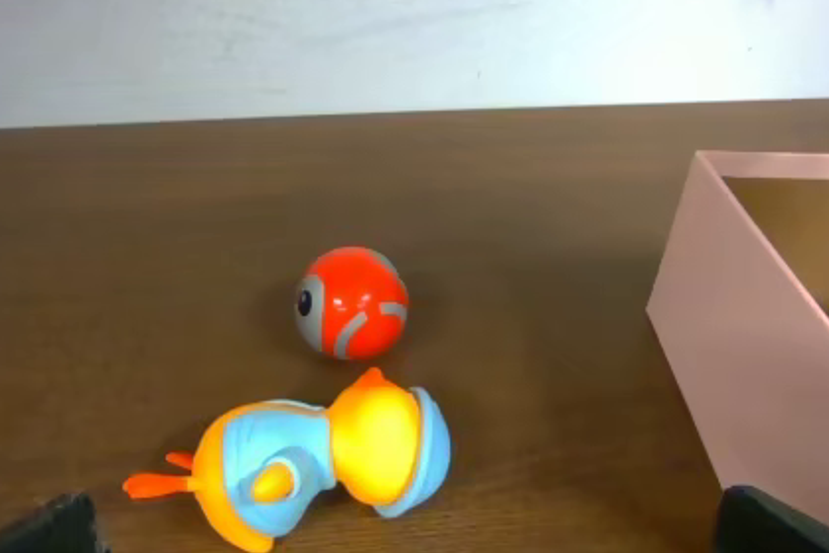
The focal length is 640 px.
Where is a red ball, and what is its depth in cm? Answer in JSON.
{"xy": [354, 295], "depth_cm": 31.1}
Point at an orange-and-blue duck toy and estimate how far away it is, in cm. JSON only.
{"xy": [283, 447], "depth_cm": 23.7}
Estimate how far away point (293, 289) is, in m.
0.395
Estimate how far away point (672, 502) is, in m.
0.277
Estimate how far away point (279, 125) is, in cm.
58.9
